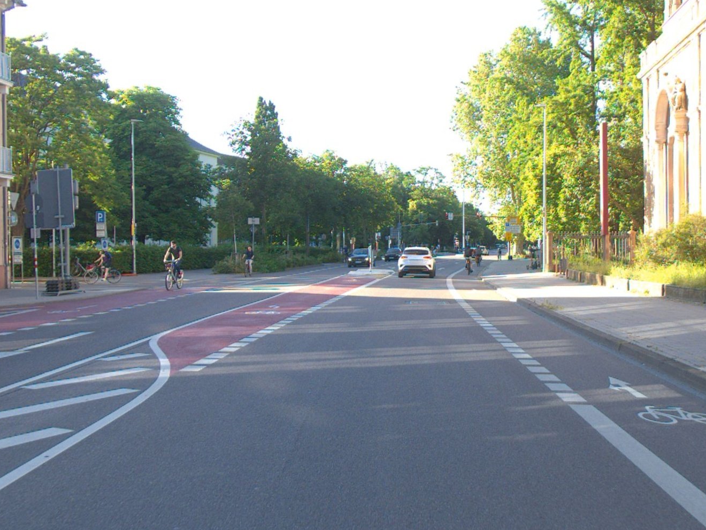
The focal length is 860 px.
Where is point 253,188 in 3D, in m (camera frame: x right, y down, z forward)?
(-6.81, -4.99, 59.62)

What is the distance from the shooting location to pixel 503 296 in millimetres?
26763

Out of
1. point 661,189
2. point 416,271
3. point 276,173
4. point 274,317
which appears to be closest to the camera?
point 274,317

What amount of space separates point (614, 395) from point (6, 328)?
43.0 feet

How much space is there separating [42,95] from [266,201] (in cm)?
1717

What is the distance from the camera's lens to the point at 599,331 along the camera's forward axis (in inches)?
591

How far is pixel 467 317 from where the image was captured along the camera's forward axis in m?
19.2

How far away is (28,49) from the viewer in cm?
4707

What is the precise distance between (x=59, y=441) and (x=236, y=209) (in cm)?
4813

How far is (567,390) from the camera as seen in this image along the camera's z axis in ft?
31.5

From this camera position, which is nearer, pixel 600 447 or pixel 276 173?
pixel 600 447

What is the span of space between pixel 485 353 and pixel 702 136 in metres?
24.9

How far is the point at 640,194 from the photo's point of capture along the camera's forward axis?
47180 mm

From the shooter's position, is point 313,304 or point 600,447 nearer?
point 600,447

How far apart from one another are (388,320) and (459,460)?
12.0 meters

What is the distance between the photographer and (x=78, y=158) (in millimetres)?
48874

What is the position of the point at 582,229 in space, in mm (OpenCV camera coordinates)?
(12306, -1796, 45800)

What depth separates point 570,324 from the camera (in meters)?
17.2

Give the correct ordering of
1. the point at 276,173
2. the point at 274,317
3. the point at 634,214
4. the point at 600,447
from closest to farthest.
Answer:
1. the point at 600,447
2. the point at 274,317
3. the point at 634,214
4. the point at 276,173

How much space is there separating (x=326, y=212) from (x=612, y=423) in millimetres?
70975

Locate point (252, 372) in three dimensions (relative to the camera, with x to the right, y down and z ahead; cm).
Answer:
(-122, 125, 1062)

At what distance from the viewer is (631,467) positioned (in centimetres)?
626
